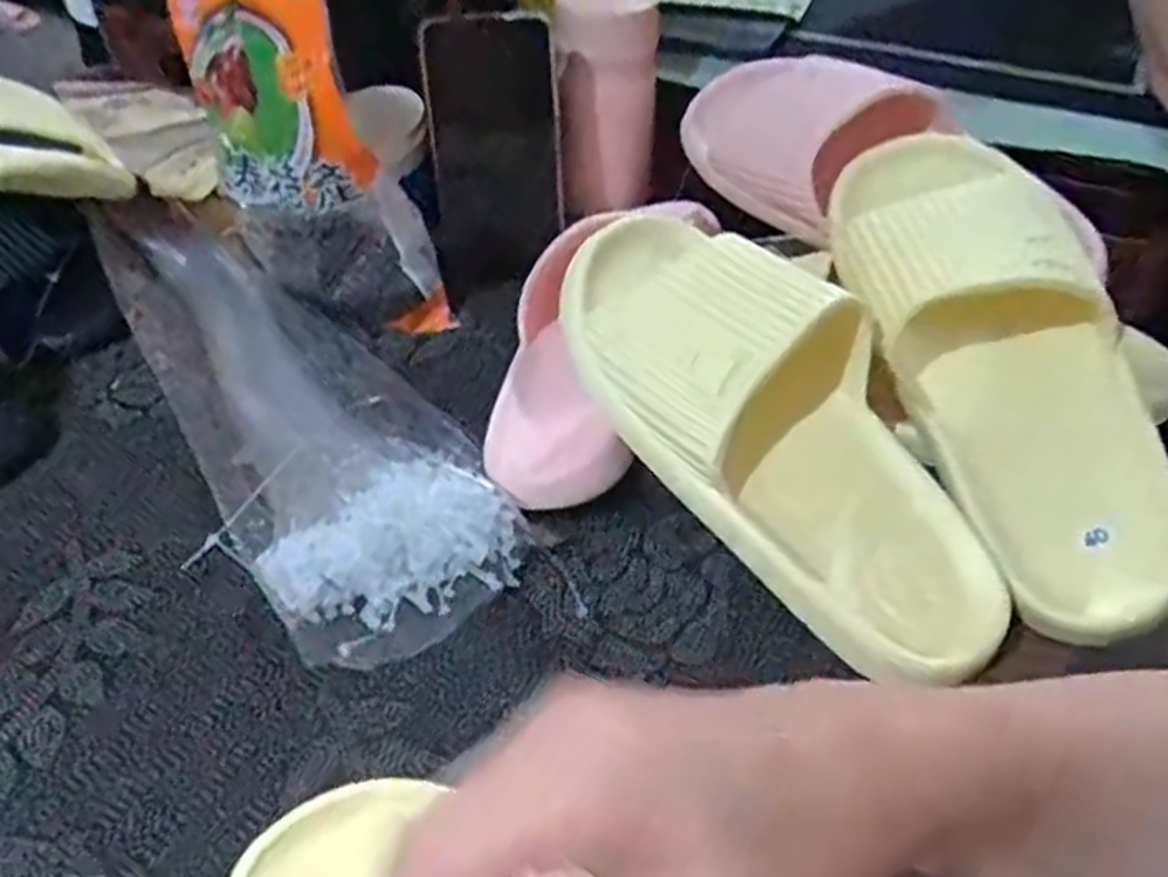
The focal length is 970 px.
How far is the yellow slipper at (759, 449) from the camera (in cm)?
44.0
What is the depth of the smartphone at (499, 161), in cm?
59.5
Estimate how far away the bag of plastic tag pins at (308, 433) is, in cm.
54.6
